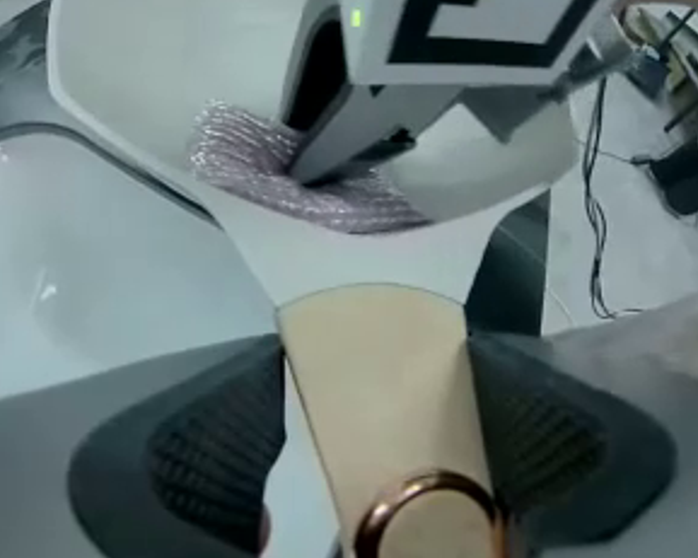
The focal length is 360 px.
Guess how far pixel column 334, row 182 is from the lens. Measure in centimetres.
about 18.8cm
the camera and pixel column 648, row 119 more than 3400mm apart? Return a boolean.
false
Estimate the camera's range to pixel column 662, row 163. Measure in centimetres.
about 157.6cm
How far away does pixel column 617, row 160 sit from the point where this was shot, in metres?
about 1.596m
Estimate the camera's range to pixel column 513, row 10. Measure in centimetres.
about 6.4cm
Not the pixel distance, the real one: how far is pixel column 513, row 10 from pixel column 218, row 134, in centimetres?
about 15.3cm
